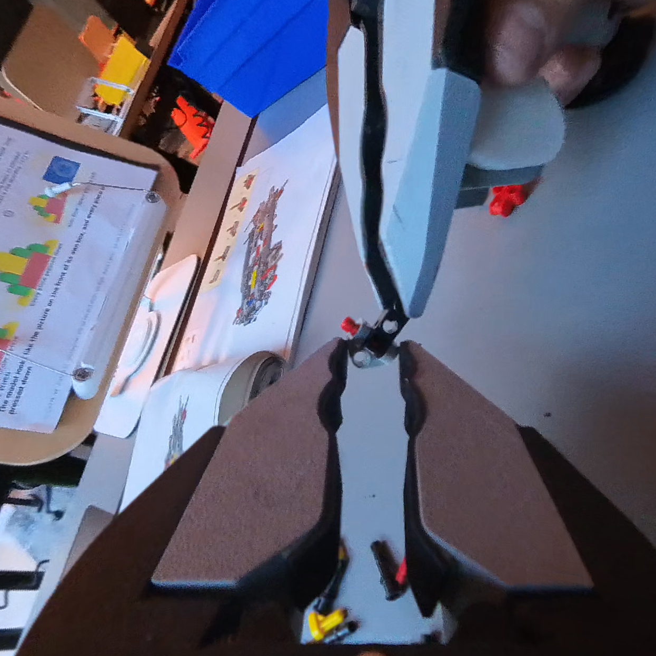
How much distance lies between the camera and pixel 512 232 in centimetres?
19.5

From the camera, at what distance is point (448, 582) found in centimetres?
6.3

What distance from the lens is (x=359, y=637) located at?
0.16m

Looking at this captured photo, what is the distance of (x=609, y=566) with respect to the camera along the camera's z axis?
57 millimetres

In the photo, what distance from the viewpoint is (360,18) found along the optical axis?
164mm

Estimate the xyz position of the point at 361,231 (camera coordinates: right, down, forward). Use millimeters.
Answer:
(13, -31, 147)

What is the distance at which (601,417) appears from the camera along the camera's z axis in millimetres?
130

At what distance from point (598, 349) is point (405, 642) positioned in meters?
0.13

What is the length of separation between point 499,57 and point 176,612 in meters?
0.15

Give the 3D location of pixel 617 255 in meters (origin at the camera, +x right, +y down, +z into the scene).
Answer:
(0.109, -0.026, 0.151)

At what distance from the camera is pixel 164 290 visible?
0.58m

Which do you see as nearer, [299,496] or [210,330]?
[299,496]

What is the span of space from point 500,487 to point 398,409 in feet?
0.42

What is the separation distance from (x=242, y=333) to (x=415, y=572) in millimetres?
293

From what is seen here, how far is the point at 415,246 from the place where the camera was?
12.8cm
